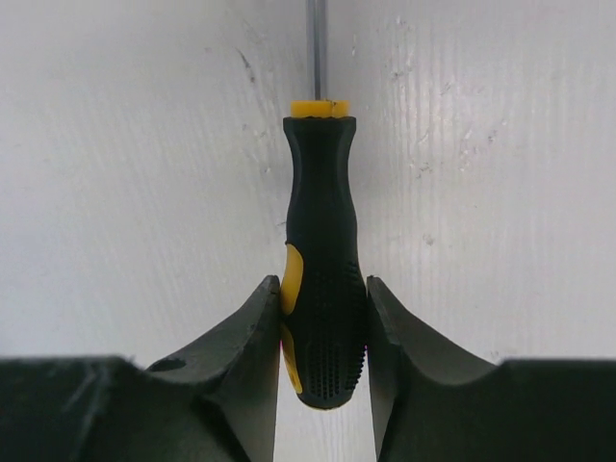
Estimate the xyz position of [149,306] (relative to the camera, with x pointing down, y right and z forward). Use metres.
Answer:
(0.039, -0.082, 0.220)

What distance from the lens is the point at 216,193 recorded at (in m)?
0.19

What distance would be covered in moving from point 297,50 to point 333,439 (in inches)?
8.54

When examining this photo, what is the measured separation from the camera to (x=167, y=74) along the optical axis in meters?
0.17

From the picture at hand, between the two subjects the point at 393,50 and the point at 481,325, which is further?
the point at 481,325

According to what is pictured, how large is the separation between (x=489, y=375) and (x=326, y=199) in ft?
0.29

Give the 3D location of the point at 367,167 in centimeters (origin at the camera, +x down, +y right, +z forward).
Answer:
(-2.8, 2.6, 18.1)

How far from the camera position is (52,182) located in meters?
0.20

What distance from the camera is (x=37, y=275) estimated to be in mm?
217

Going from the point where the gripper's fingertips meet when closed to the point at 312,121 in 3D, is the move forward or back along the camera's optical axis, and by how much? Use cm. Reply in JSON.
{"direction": "back", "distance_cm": 3.7}

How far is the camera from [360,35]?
0.16 m

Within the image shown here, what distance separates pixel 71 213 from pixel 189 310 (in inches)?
2.85

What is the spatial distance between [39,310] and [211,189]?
12.1cm

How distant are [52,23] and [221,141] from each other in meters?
0.08

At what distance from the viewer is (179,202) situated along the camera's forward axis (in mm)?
195

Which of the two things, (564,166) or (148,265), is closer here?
(564,166)

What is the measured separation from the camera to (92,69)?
0.570 feet

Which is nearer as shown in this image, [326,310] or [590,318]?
[326,310]

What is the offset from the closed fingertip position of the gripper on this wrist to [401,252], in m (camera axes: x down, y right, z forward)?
(-0.008, 0.038, 0.048)

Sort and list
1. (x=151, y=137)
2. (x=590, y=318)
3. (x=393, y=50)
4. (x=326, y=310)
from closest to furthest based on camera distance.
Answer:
(x=326, y=310)
(x=393, y=50)
(x=151, y=137)
(x=590, y=318)

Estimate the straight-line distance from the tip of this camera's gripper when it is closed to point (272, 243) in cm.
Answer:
5.7

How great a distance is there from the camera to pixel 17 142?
0.19 meters

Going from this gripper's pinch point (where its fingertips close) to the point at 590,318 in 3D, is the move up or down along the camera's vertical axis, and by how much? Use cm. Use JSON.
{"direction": "down", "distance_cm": 2.7}

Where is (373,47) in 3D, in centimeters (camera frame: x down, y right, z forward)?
(-7.2, 2.6, 16.2)

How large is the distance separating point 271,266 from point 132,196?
7.2cm

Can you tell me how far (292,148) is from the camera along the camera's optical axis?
0.391ft

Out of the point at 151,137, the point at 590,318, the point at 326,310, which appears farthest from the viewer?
the point at 590,318
